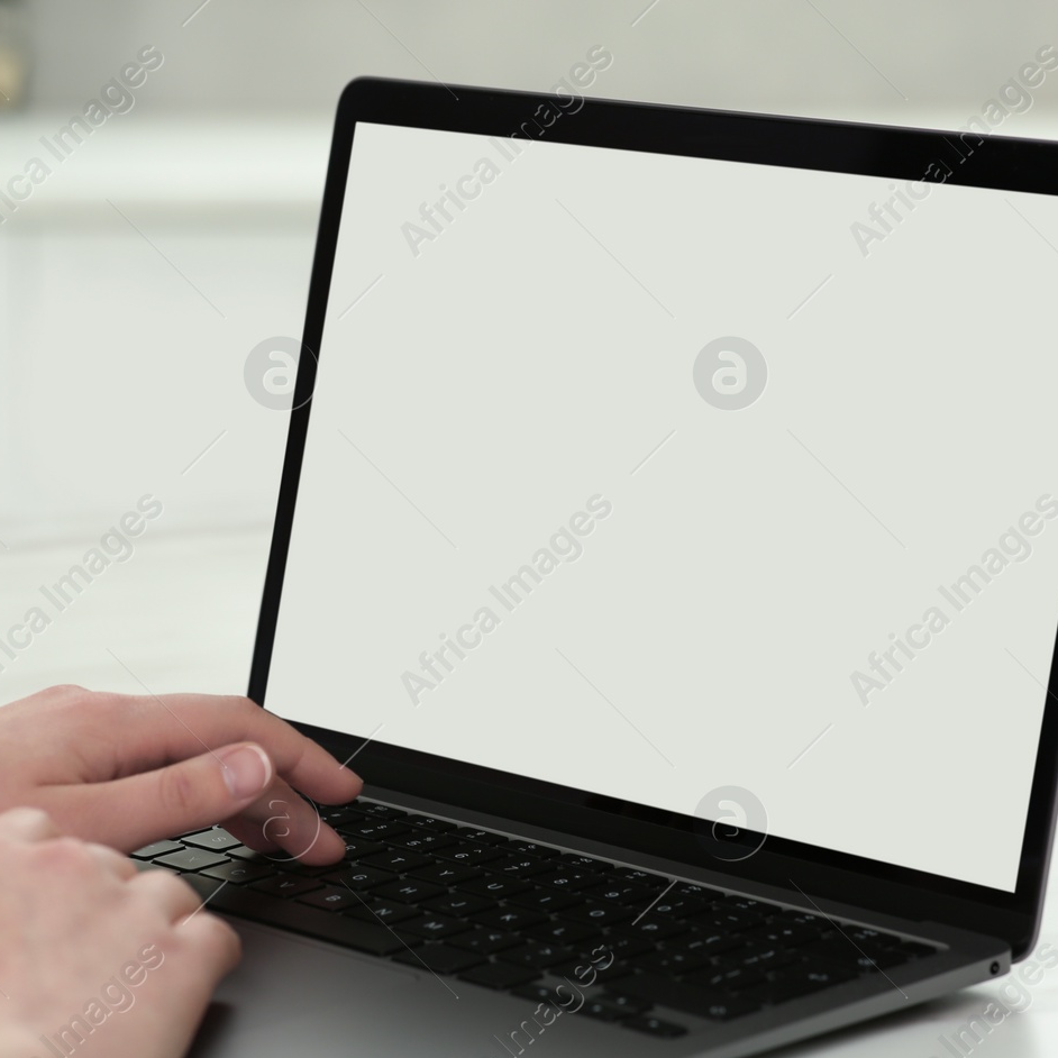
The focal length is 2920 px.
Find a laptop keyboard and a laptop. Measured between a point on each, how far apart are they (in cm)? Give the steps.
Laptop keyboard: at (538, 919), depth ≈ 82.4 cm
Laptop: at (668, 590), depth ≈ 91.7 cm
Gap in the image plane ≈ 10.2 cm
Depth gap = 91.7 - 82.4 = 9.3 cm
Total distance = sqrt(gap in the image plane^2 + depth gap^2) = sqrt(10.2^2 + 9.3^2) = 13.8 cm
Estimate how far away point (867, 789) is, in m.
0.855
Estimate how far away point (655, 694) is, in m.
0.916
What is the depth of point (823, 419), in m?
0.881
